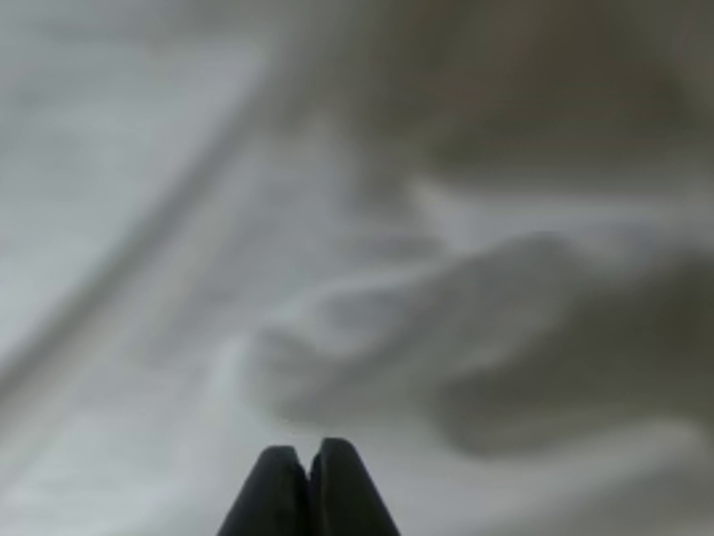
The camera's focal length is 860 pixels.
Could you check if point 694,88 is closer to the camera than 0.2 m? Return a boolean. Answer: True
Looking at this photo, what's the depth of point 65,65, in metres? Answer: Approximately 0.144 m.
From the camera, how far is point 441,386, in metres? Answer: Looks like 0.145 m.
